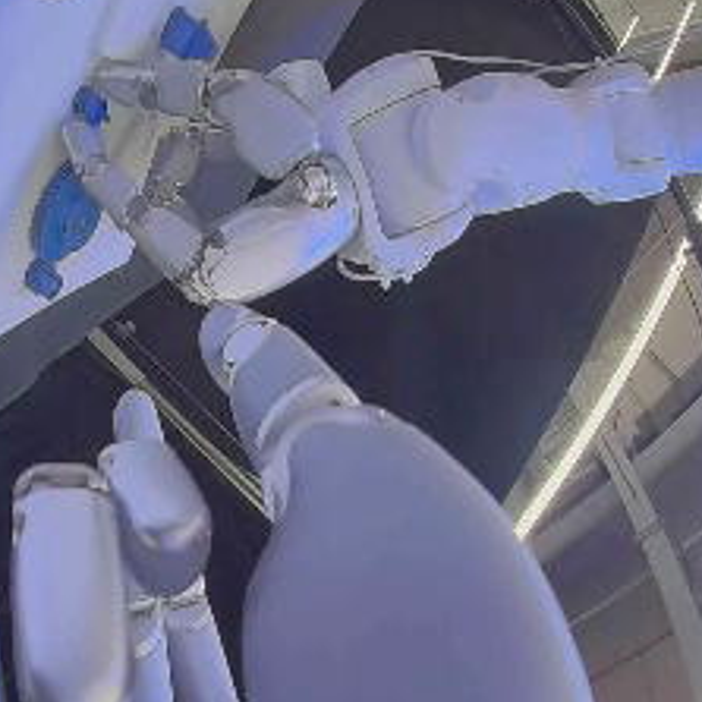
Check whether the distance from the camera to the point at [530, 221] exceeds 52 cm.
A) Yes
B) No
A
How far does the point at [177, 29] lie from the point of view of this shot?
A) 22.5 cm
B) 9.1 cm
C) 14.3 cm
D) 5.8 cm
A
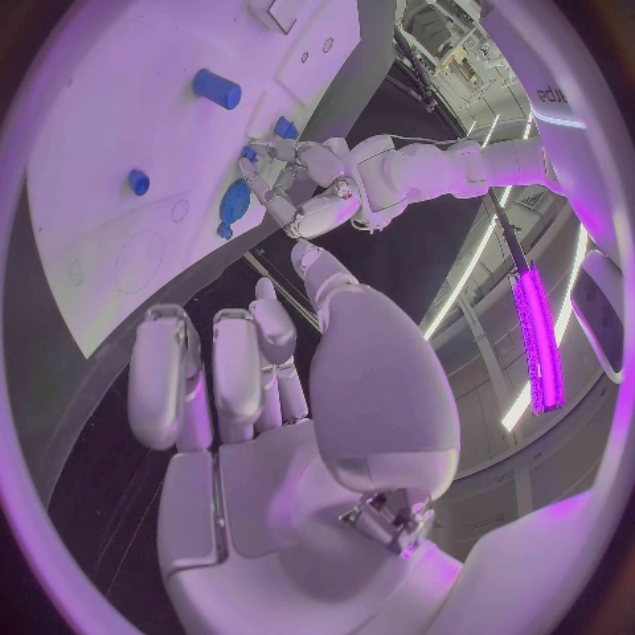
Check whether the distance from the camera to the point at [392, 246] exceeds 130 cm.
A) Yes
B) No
B
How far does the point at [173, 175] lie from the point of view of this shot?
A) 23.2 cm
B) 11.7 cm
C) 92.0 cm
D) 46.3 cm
B
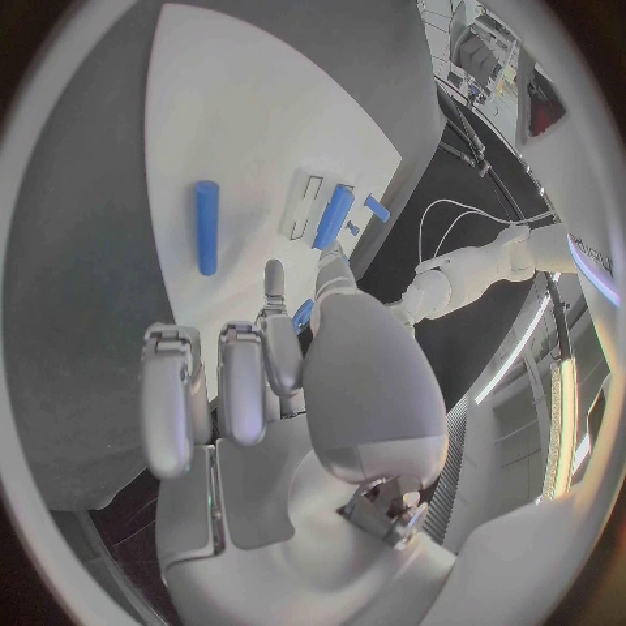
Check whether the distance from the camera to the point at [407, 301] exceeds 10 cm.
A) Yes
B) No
A
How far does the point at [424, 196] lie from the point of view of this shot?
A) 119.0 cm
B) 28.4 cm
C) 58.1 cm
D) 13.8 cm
C
